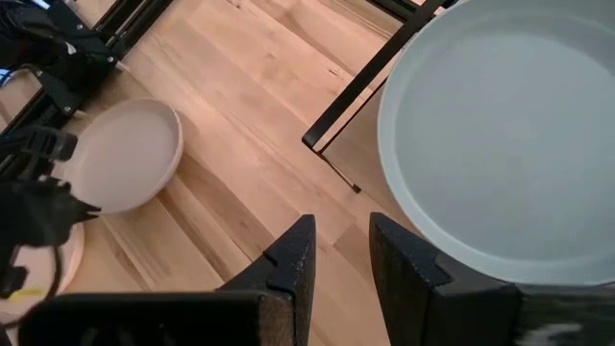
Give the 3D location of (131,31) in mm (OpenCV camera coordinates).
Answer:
(-302, -236, 512)

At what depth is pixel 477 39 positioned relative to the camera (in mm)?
207

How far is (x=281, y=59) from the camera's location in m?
0.445

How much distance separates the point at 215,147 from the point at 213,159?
17 mm

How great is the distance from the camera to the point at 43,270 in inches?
18.72

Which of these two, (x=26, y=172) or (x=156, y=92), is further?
(x=156, y=92)

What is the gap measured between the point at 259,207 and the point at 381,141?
0.790 feet

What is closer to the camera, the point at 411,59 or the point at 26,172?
the point at 411,59

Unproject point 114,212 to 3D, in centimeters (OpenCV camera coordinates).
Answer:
(-29.7, 5.9, 46.4)

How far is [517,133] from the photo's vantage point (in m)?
0.211

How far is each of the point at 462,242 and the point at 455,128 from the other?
0.255 feet

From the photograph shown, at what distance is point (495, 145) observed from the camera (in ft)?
0.702

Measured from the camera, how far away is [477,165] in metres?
0.216

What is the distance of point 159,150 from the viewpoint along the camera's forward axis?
0.466 m

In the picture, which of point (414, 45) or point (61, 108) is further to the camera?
point (61, 108)

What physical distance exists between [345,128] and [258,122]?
217 mm

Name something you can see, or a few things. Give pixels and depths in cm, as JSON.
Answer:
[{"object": "greenish plate", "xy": [500, 135], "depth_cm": 21.3}]

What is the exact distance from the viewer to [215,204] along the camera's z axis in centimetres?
42.7
